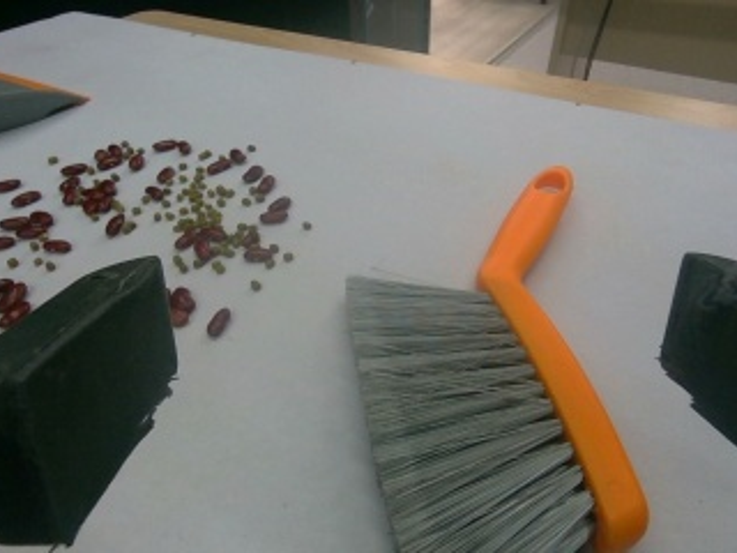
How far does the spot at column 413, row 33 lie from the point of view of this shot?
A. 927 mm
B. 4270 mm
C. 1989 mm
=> C.
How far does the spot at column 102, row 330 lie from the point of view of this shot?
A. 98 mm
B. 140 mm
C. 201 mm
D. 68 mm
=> D.
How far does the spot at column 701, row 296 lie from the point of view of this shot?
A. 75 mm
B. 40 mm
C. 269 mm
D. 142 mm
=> A.
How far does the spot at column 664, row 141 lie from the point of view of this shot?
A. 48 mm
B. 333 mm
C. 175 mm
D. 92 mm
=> B.
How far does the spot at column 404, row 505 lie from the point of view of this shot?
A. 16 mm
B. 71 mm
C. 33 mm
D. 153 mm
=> D.
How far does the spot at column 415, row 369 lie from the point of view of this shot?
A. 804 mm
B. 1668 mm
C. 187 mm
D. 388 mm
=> C.
